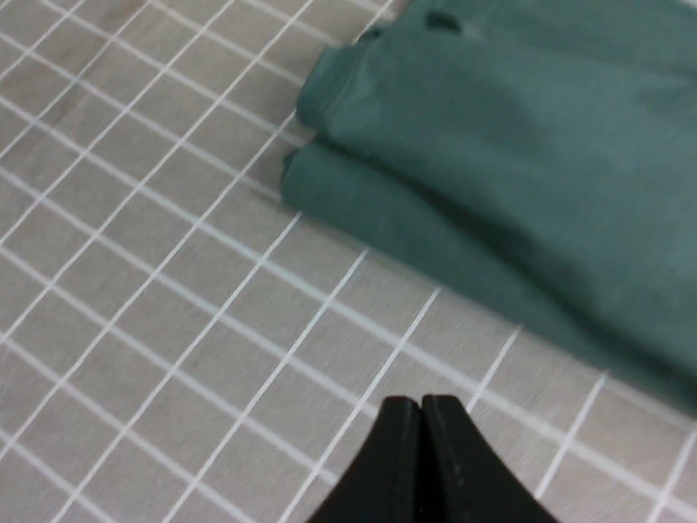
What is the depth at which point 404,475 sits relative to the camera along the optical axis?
0.086 metres

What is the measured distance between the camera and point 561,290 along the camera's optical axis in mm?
314

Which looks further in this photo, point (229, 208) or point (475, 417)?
point (229, 208)

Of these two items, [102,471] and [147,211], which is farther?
[147,211]

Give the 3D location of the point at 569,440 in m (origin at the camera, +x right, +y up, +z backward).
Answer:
(0.110, -0.089, -0.321)

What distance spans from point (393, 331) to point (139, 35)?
289 mm

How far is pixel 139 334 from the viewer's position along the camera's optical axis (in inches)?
15.24

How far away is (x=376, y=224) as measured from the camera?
0.380 m

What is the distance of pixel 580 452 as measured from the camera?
1.041 feet

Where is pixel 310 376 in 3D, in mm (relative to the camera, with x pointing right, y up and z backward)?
(-21, -63, -359)

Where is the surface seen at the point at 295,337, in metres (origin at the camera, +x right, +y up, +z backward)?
(-0.029, -0.043, -0.371)

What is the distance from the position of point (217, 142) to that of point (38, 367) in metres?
0.171

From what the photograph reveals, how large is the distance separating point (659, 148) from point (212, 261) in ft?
0.855

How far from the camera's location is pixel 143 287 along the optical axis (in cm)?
40.0

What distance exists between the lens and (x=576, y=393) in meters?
0.330

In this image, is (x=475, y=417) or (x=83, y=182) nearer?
(x=475, y=417)

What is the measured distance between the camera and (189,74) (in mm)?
463

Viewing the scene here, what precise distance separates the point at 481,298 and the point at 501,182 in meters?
0.064

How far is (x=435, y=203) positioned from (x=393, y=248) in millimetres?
35

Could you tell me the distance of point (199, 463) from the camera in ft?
1.149

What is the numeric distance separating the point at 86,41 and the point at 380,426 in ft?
1.536
